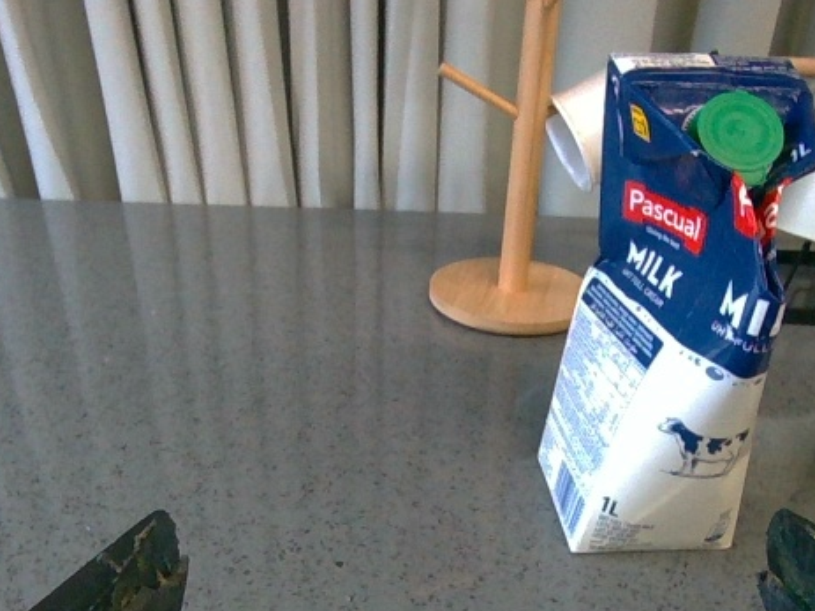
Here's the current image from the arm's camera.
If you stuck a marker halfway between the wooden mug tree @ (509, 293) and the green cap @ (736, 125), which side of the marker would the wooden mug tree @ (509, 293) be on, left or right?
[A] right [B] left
B
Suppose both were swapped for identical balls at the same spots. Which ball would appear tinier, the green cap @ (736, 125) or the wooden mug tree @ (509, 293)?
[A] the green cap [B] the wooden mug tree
B
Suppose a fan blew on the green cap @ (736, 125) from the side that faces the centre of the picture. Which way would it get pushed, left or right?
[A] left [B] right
B
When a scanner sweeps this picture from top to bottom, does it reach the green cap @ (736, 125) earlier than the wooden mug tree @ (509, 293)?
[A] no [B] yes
B
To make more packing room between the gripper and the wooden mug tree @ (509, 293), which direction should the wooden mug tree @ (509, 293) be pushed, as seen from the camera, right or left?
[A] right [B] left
A
